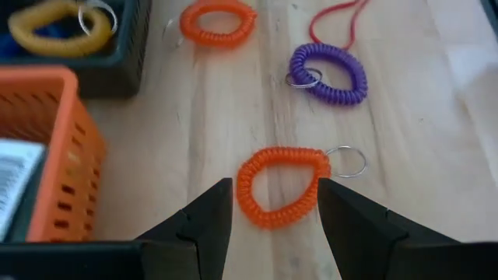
Question: To look directly at the purple coil at pixel 336,96, should a person sharing the camera's viewpoint turn right or left?
Answer: Right

Question: Which word, left or right, makes 'the purple coil at pixel 336,96 is not to the ___ of the gripper' false from the camera's view?
Answer: Right

Question: In a vertically flipped version of this photo, is the orange tray at pixel 45,117 on the right or left?
Answer: Left

